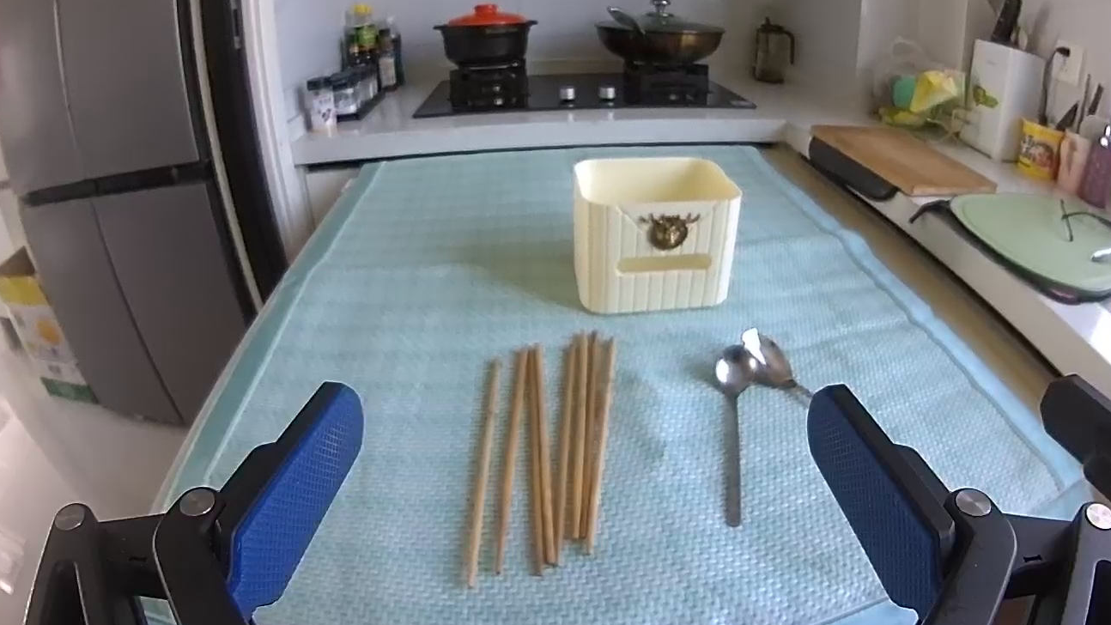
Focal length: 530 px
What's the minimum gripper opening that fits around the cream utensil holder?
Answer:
Roughly 0.161 m.
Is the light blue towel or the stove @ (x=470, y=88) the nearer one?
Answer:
The light blue towel.
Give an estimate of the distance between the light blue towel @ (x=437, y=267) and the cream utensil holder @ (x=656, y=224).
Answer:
Roughly 0.286 m.
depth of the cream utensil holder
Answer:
Roughly 0.496 m.
